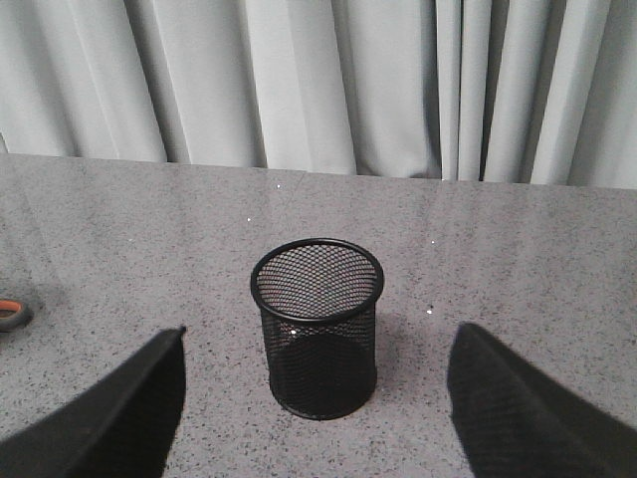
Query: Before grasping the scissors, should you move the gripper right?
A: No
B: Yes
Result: A
